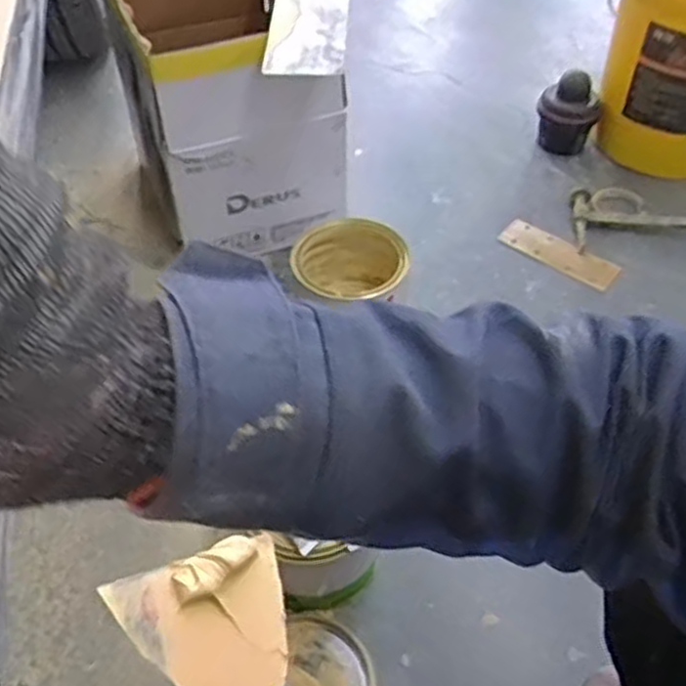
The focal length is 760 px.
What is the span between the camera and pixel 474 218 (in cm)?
131.6

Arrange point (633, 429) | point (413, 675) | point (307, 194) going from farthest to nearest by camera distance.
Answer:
point (307, 194), point (413, 675), point (633, 429)

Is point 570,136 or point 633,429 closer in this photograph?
point 633,429

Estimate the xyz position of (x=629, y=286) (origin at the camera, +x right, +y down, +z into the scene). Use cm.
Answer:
(46.1, -9.1, 121.7)

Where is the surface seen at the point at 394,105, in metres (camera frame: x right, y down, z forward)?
(0.109, -0.507, 1.615)

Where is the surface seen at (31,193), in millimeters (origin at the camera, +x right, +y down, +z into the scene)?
(-75, -36, 187)

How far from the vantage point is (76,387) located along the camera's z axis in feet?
0.611

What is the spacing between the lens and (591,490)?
291mm

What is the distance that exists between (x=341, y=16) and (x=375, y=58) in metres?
0.715

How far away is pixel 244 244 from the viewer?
4.039ft

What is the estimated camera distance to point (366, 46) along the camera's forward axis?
1.717 m

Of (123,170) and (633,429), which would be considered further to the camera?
(123,170)

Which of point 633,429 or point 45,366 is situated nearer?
point 45,366

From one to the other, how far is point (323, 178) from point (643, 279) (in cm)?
54.2

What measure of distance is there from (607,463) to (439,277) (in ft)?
3.028

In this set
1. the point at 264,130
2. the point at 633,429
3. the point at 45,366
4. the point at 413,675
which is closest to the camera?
the point at 45,366

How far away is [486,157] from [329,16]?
53.0 centimetres

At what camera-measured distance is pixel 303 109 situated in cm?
109.5

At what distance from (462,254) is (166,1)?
654 millimetres

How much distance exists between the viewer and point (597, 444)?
11.40 inches

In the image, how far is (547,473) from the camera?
28.7cm

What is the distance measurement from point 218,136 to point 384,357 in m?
0.865

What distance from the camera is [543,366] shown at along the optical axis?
299 mm
